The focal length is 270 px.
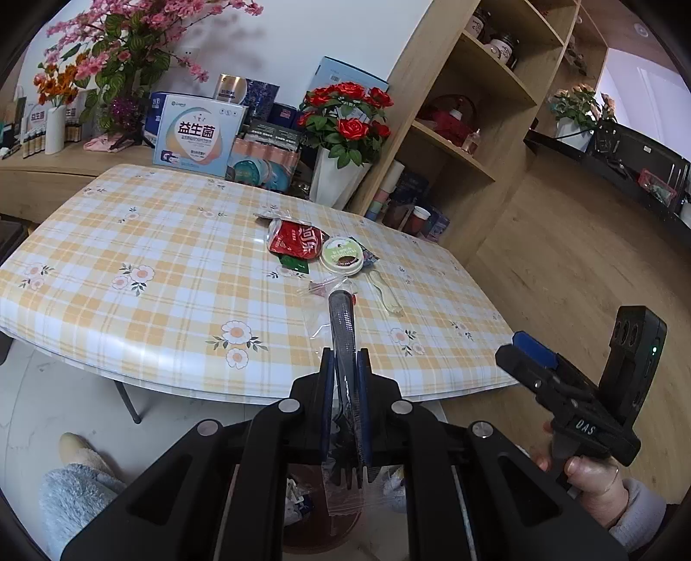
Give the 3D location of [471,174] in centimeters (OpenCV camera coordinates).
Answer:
(52.0, -45.7, 92.7)

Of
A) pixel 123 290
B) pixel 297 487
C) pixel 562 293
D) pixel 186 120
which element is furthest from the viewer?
pixel 562 293

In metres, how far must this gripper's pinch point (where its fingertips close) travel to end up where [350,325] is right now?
0.016

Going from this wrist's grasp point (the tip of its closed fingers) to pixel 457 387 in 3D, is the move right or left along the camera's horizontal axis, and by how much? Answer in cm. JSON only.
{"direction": "right", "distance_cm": 20.4}

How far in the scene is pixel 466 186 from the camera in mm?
953

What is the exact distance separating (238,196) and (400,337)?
1.651 feet

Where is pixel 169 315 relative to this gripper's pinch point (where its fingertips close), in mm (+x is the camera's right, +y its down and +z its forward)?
(-220, 1, 151)

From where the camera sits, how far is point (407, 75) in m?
0.675

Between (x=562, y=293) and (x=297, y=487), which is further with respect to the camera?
(x=562, y=293)

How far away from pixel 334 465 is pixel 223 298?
1.017ft

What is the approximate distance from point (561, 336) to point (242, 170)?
1088 millimetres

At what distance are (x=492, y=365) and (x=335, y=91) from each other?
79.9 cm

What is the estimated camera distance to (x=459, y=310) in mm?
625

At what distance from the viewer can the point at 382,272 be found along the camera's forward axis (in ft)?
1.955

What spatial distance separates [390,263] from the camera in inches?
25.83

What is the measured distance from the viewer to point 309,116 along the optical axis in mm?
635

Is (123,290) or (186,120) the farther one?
(186,120)

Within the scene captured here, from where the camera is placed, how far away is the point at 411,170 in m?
1.087

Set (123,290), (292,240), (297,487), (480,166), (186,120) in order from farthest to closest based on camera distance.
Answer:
(480,166)
(186,120)
(297,487)
(292,240)
(123,290)

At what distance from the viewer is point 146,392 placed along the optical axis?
56.5 centimetres

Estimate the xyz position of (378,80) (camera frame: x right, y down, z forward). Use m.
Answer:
(0.132, -0.772, 0.769)

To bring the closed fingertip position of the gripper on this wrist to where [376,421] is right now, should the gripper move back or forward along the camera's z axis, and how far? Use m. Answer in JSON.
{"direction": "back", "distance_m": 0.058}

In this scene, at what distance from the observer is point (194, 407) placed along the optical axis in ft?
2.026

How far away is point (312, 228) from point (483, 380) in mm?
459

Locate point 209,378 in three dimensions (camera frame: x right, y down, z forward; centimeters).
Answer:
(-15.2, 10.4, 26.1)

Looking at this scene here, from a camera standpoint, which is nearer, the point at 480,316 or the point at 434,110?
the point at 480,316

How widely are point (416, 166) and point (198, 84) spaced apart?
101.2 centimetres
